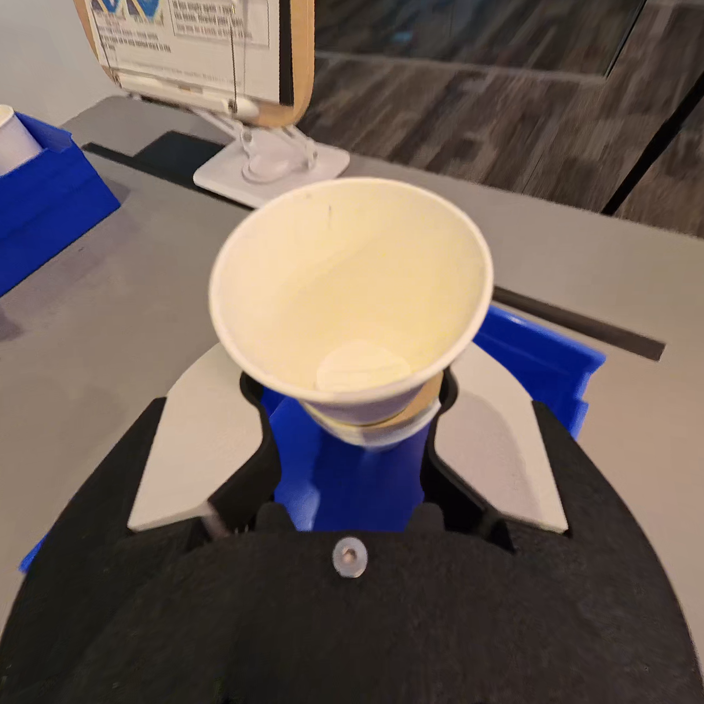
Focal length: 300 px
Prompt: Checking: how far is the blue bin located at 533,354 from my camera right now?
Response: 20.2 centimeters

Prompt: Which is further off, the white paper cup located at 350,289 or the spot at 447,134?
Response: The spot at 447,134

Prompt: Camera distance of the spot at 579,137?
Response: 154.8 centimeters

